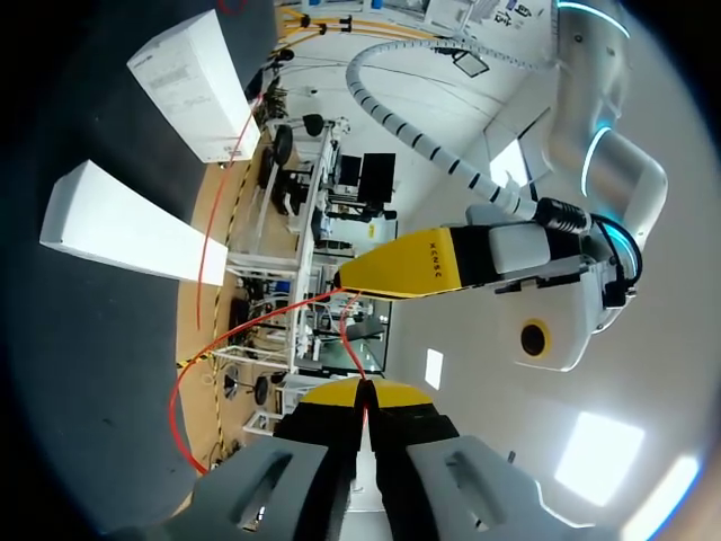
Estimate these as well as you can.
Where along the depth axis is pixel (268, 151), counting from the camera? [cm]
226.9 centimeters from the camera.

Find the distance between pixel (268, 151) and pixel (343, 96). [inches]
Somewhere around 43.2 inches.

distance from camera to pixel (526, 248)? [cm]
Approximately 8.8 centimeters.

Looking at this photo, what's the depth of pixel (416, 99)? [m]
It's 2.199 meters away.

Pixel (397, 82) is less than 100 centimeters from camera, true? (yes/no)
No.

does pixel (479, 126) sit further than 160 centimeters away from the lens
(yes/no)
Yes.

